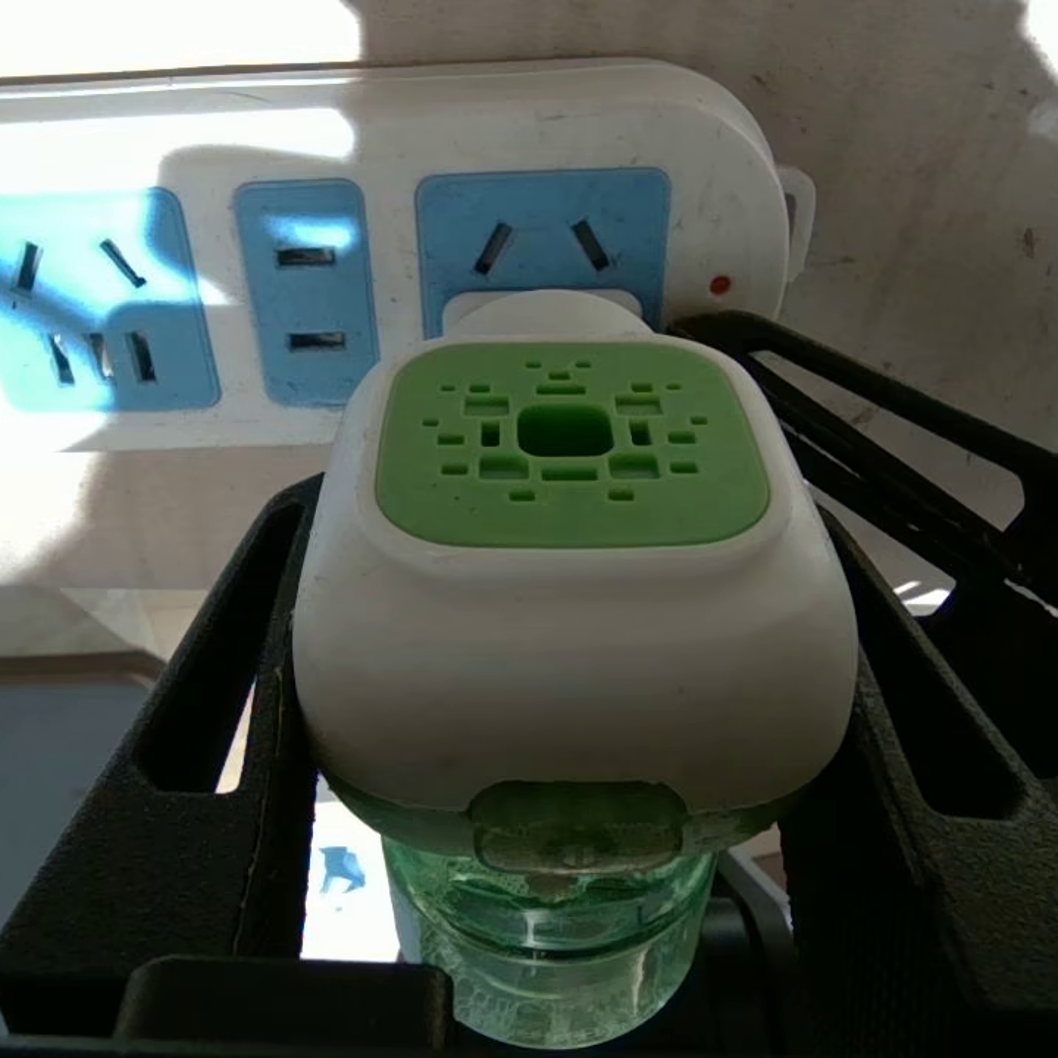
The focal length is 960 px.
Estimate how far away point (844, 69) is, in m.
0.15
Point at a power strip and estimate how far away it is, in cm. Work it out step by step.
Pixel: (90, 266)
Edge pixels: (185, 78), (200, 446)
Size in pixels = sqrt((200 - 185)^2 + (446 - 78)^2) = 368 px
True size ≈ 5.6 cm
Distance = focal length * true size / size in pixels = 960 * 5.6 / 368 = 14.6 cm
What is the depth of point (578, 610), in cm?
7.7
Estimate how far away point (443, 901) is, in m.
0.10
